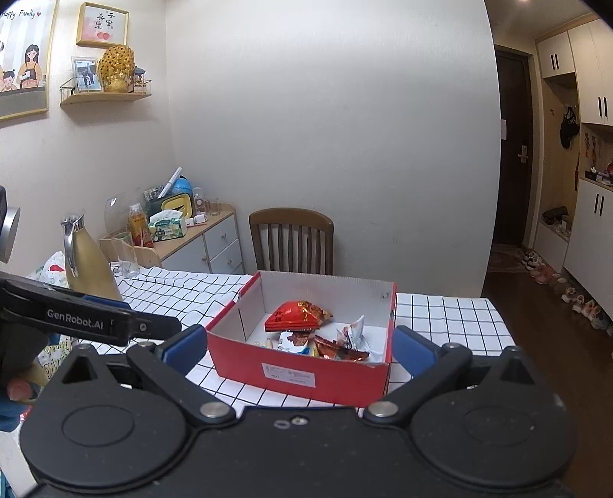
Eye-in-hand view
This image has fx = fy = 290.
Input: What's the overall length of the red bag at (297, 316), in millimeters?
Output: ~124 mm.
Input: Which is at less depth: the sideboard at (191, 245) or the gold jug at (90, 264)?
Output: The gold jug.
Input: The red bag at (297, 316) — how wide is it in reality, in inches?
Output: ~2.2 in.
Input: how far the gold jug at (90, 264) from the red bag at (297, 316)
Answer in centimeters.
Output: ~51.6 cm.
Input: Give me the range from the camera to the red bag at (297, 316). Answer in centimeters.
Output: ~49.8 cm.
